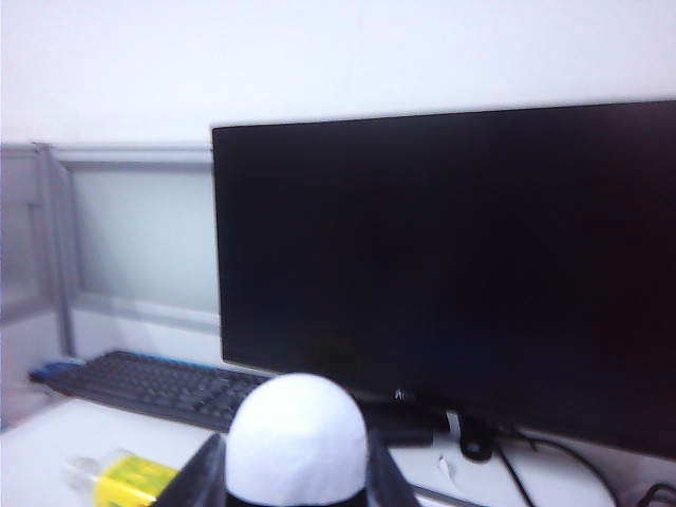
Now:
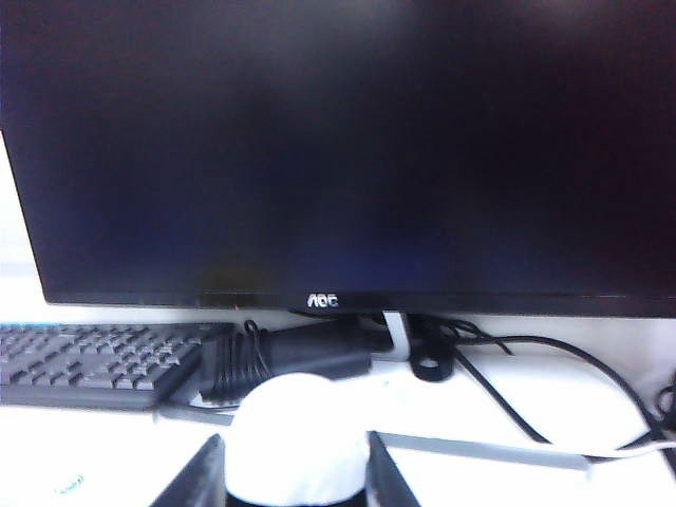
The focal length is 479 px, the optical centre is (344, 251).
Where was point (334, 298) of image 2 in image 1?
[412, 396]
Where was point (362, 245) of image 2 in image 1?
[435, 366]
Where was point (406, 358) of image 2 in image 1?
[458, 440]
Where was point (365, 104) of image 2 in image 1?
[447, 284]
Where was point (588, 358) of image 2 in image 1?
[589, 467]
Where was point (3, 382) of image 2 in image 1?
[189, 409]
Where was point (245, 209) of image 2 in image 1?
[363, 329]
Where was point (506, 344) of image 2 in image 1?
[534, 444]
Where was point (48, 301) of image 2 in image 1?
[223, 359]
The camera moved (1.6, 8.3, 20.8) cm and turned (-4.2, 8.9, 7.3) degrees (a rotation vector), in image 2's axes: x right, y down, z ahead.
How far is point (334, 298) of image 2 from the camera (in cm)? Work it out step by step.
Same point in image 1: (412, 396)
Lens distortion: small
Corrected for the turn = (412, 396) rotated by (4.2, -8.9, -7.3) degrees = (352, 352)
Parallax in y = 352 - 298 = 54 px
Pixels from centre = 352 - 251 = 101 px
Depth = (focal length * move down - pixels from centre * move ahead) / parallax = (479 * 8.3 - 101 * 20.8) / 54 = (3975.7 - 2100.8) / 54 = 1874.9 / 54 = 34.7 cm
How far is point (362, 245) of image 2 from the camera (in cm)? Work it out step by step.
Same point in image 1: (435, 366)
Lens distortion: small
Corrected for the turn = (435, 366) rotated by (4.2, -8.9, -7.3) degrees = (370, 320)
Parallax in y = 320 - 245 = 75 px
Pixels from centre = 320 - 251 = 69 px
Depth = (focal length * move down - pixels from centre * move ahead) / parallax = (479 * 8.3 - 69 * 20.8) / 75 = (3975.7 - 1435.2) / 75 = 2540.5 / 75 = 33.9 cm
